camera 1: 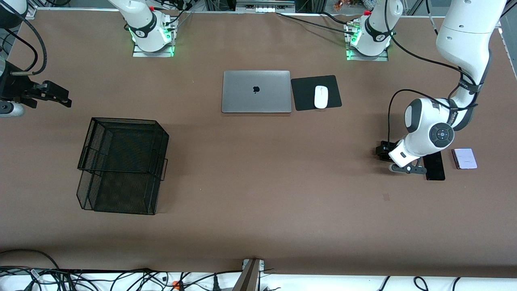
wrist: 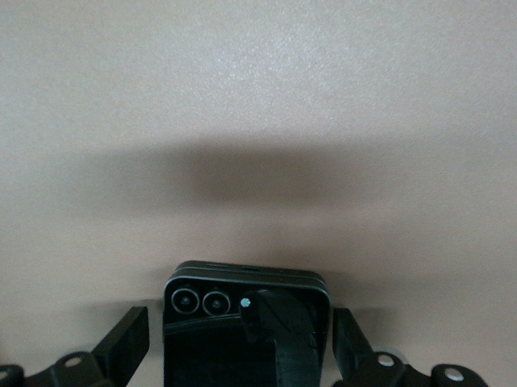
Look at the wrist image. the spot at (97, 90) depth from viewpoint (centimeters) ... 12.8
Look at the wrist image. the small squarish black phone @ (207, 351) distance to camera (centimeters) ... 13.5
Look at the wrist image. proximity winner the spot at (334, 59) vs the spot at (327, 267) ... spot at (334, 59)
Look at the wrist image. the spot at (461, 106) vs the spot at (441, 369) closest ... spot at (441, 369)
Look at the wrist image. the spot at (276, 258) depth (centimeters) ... 14.3
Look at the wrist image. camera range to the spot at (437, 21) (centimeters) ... 11.9
